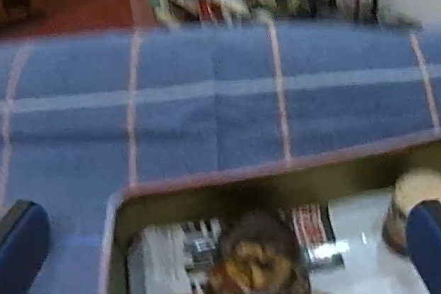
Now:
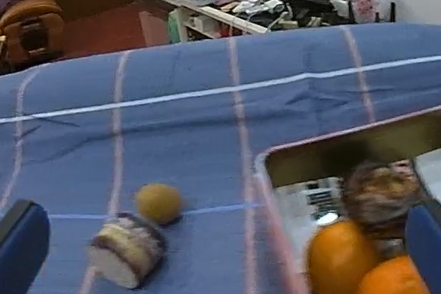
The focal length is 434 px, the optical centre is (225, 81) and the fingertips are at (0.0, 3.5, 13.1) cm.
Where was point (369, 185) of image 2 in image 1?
[230, 265]
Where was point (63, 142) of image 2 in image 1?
out of view
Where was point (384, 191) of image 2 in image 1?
[244, 277]
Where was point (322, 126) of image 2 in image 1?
[222, 155]
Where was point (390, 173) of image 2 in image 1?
[254, 253]
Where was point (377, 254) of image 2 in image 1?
out of view
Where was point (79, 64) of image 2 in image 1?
out of view
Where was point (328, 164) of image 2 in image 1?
[220, 201]
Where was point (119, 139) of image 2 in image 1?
[8, 146]
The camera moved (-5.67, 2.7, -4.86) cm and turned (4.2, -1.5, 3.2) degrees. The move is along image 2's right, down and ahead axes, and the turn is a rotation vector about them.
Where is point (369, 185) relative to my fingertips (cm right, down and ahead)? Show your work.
Match in image 1: (230, 265)
Lens distortion: large, but it has little effect on this depth
Corrected for the turn = (230, 265) rotated by (-4.2, 1.5, -3.2) degrees = (253, 303)
Parallax in y = 303 − 185 = 118 px
Pixels from centre = 303 − 81 = 222 px
Depth = (focal length × move down − pixels from centre × move ahead) / parallax = (434 × 2.7 − 222 × (-4.86)) / 118 = (1171.8 − (-1078.92)) / 118 = 2250.72 / 118 = 19.1 cm
Right of the camera ≈ 6.7 cm
Down from the camera ≈ 4.9 cm
From the fingertips = (right, down, depth) − fingertips = (6.7, 4.9, 19.1) − (0.0, 3.5, 13.1) = (6.7, 1.4, 6.0) cm
Between the fingers? no
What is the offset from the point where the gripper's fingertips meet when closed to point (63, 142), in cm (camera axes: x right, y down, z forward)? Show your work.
Match in image 1: out of view, so can't triangulate
Estimated depth ≈ 31.3 cm
Right of the camera ≈ -12.4 cm
Down from the camera ≈ 4.7 cm
From the fingertips = (right, down, depth) − fingertips = (-12.4, 4.7, 31.3) − (0.0, 3.5, 13.1) = (-12.4, 1.2, 18.2) cm
Between the fingers? no
